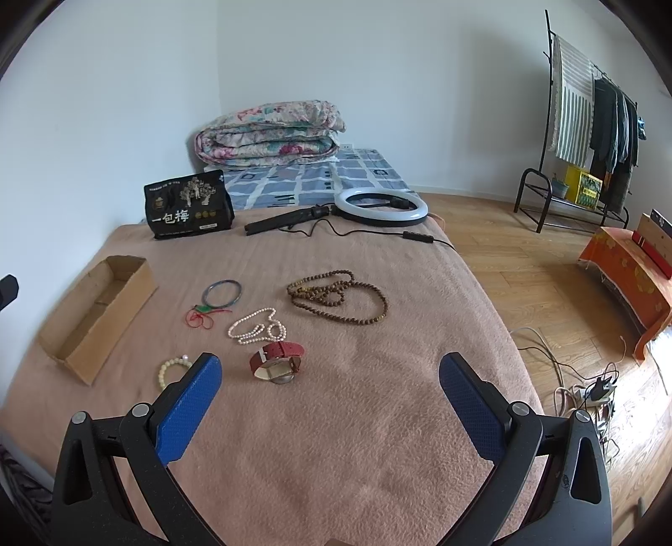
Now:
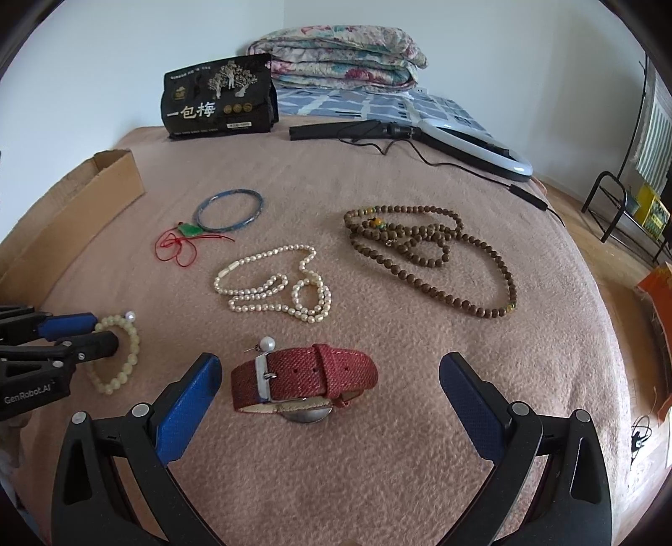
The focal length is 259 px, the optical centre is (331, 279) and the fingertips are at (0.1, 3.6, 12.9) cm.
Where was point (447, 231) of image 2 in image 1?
[345, 283]
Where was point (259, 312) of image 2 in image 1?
[254, 342]
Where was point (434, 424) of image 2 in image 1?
[340, 374]
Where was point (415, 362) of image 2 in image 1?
[328, 350]
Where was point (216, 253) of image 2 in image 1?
[224, 319]
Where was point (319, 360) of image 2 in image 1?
[280, 345]
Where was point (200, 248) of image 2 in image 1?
[214, 318]
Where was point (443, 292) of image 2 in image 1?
[340, 316]
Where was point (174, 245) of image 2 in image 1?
[197, 318]
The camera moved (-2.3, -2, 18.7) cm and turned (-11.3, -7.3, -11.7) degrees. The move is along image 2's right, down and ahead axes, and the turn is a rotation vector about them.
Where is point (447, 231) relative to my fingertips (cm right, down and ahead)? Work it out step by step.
Match in image 1: (345, 283)
Lens distortion: too large to triangulate
Estimated depth ≈ 20.7 cm
Right of the camera ≈ 10.2 cm
Down from the camera ≈ -4.2 cm
Offset = (right, down, depth) - fingertips = (10.2, -4.2, 20.7) - (0.1, 3.6, 12.9) = (10.1, -7.8, 7.8) cm
Would the fingertips close on that exact spot? no
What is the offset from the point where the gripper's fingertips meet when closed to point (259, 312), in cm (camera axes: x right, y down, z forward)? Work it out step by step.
Match in image 1: (254, 342)
Lens distortion: too large to triangulate
Estimated depth ≈ 15.6 cm
Right of the camera = (x - centre x) × depth / focal length = (259 - 331) × 15.6 / 259 = -4.3 cm
Down from the camera = (y - centre y) × depth / focal length = (312 - 279) × 15.6 / 259 = 2.0 cm
Offset = (right, down, depth) - fingertips = (-4.3, 2.0, 15.6) - (0.1, 3.6, 12.9) = (-4.4, -1.6, 2.7) cm
Would the fingertips close on that exact spot? no
